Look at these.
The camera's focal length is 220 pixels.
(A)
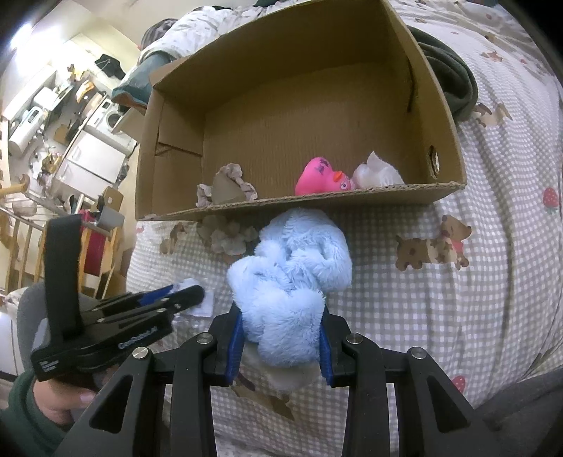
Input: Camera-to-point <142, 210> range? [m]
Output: Maybe 0.203m.
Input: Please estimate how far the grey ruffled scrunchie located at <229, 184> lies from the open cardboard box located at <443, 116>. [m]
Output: Estimated: 0.211m.
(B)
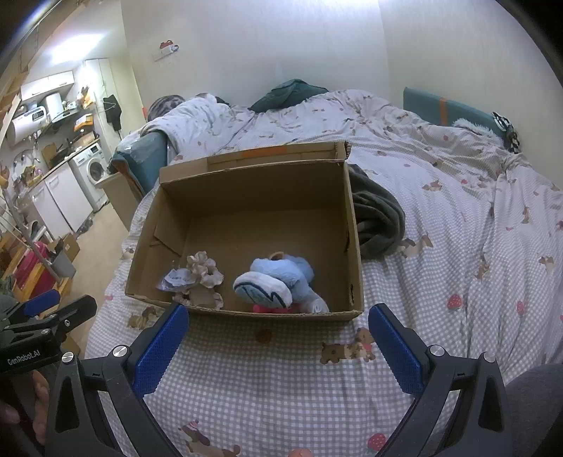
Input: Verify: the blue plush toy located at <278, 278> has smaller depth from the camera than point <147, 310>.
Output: yes
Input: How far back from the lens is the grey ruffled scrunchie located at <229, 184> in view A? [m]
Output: It's 0.229m away.
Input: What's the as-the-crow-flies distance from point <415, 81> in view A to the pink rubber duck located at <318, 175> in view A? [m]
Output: Roughly 0.114m.
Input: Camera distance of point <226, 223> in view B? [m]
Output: It's 0.361m away.
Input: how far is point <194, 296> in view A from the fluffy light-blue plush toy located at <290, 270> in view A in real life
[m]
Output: It's about 0.125m.
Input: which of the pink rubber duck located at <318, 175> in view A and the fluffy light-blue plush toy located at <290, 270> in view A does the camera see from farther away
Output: The pink rubber duck is the farther one.
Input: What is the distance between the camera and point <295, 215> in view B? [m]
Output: Point <295, 215> in view B sits about 0.340m away.
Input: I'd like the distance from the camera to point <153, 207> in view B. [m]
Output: It's roughly 0.281m from the lens.
